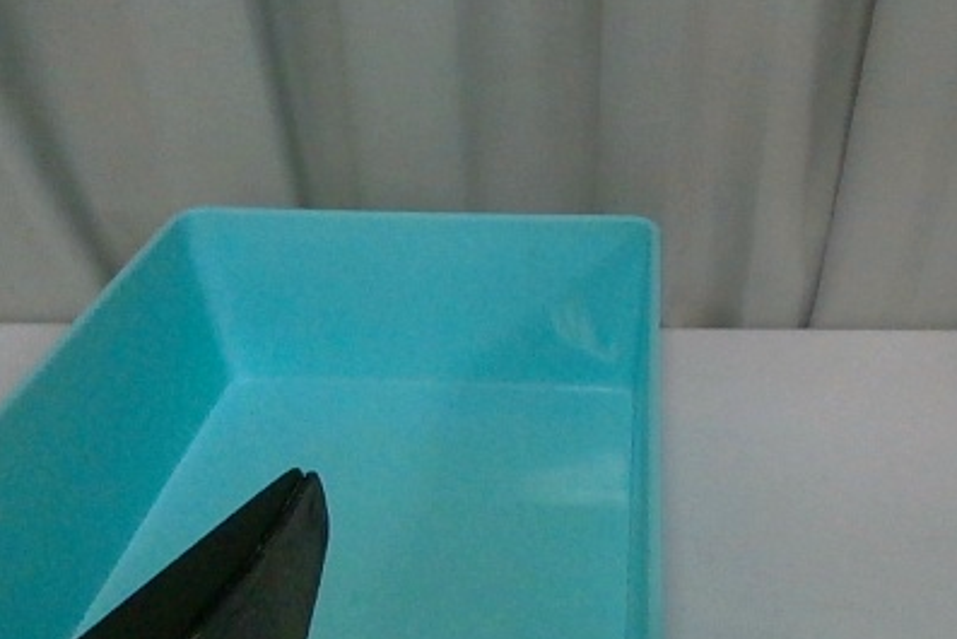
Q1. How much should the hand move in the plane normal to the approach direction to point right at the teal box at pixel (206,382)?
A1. Left 217 mm, then down 225 mm

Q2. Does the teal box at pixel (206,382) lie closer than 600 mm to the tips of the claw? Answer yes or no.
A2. Yes

